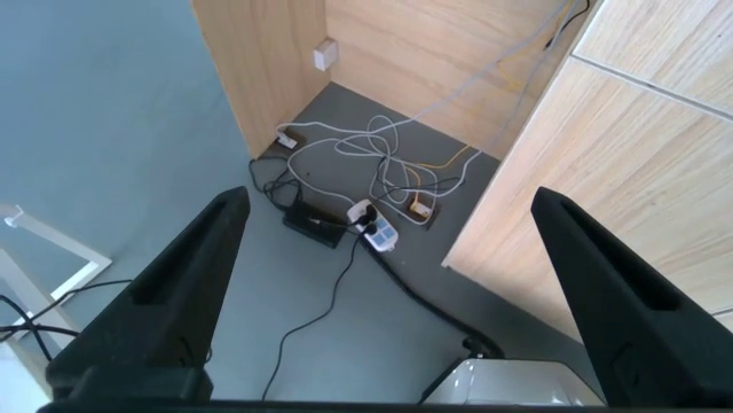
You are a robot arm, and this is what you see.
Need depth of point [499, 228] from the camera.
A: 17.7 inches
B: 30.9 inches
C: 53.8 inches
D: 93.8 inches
B
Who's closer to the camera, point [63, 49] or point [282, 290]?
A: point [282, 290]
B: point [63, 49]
A
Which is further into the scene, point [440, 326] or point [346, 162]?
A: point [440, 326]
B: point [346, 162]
B
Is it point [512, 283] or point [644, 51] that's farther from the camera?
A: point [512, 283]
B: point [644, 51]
A
